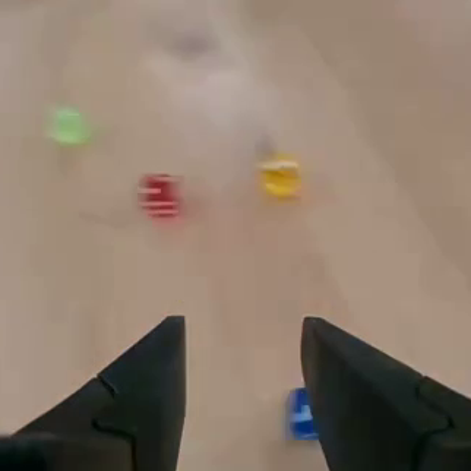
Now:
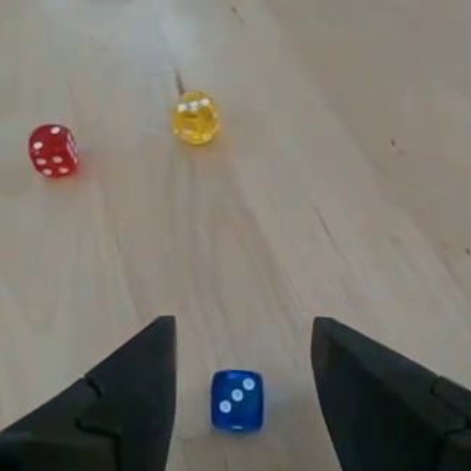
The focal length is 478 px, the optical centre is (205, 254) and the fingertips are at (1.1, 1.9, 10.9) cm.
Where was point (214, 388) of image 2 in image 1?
[288, 402]
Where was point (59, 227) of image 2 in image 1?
[164, 260]
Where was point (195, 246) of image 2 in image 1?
[277, 283]
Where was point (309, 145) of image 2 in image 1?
[376, 205]
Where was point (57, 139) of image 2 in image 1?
[170, 187]
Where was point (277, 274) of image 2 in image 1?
[343, 311]
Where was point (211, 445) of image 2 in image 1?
[285, 449]
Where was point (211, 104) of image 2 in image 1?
[296, 166]
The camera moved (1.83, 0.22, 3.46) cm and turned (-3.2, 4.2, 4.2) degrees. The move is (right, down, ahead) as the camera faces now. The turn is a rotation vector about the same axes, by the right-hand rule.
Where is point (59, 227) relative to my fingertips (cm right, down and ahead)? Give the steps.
In image 1: (164, 260)
Lens distortion: small
Corrected for the turn = (164, 260) rotated by (3.2, -4.2, -4.2) degrees = (128, 238)
Disparity in x = 128 - 59 = 69 px
Pixels from centre = 128 - 205 = -77 px
Depth = (focal length * move right - pixels from centre * move ahead) / disparity = (478 * 1.83 - (-77) * 3.46) / 69 = (874.74 - (-266.42)) / 69 = 1141.16 / 69 = 16.5 cm
Right of the camera = (x - centre x) * depth / focal length = (59 - 205) * 16.5 / 478 = -5.0 cm
Down from the camera = (y - centre y) * depth / focal length = (227 - 254) * 16.5 / 478 = -0.9 cm
From the fingertips = (right, down, depth) - fingertips = (-5.0, -0.9, 16.5) - (1.1, 1.9, 10.9) = (-6.1, -2.8, 5.6) cm
Would closing now pinch that exact spot? no
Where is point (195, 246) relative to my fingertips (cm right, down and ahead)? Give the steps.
In image 1: (277, 283)
Lens distortion: small
Corrected for the turn = (277, 283) rotated by (3.2, -4.2, -4.2) degrees = (242, 252)
Disparity in x = 242 - 195 = 47 px
Pixels from centre = 242 - 205 = 37 px
Depth = (focal length * move right - pixels from centre * move ahead) / disparity = (478 * 1.83 - 37 * 3.46) / 47 = (874.74 - 128.02) / 47 = 746.72 / 47 = 15.9 cm
Right of the camera = (x - centre x) * depth / focal length = (195 - 205) * 15.9 / 478 = -0.3 cm
Down from the camera = (y - centre y) * depth / focal length = (246 - 254) * 15.9 / 478 = -0.3 cm
From the fingertips = (right, down, depth) - fingertips = (-0.3, -0.3, 15.9) - (1.1, 1.9, 10.9) = (-1.4, -2.2, 5.0) cm
Would closing now pinch that exact spot? no
